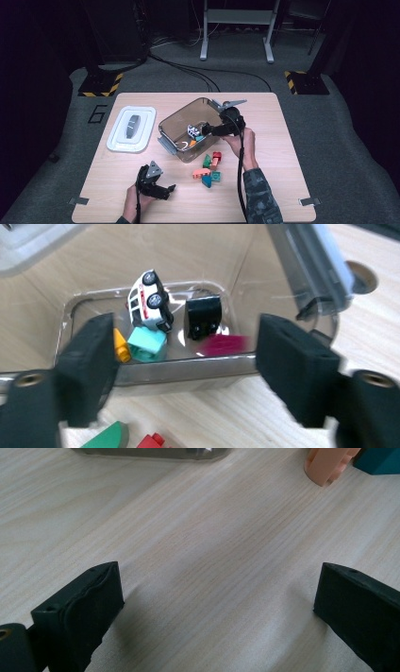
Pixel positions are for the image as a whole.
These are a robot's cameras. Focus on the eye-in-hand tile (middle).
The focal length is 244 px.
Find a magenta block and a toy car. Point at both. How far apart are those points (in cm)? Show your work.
Magenta block: pixel (223, 345), depth ~ 24.0 cm
Toy car: pixel (152, 299), depth ~ 23.2 cm
Gap across the image ~ 8.3 cm
Depth gap = 24.0 - 23.2 = 0.8 cm
Total distance = sqrt(gap across the image**2 + depth gap**2) = sqrt(8.3**2 + 0.8**2) = 8.3 cm
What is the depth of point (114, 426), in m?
0.196
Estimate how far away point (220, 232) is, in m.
0.230
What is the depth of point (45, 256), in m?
0.239
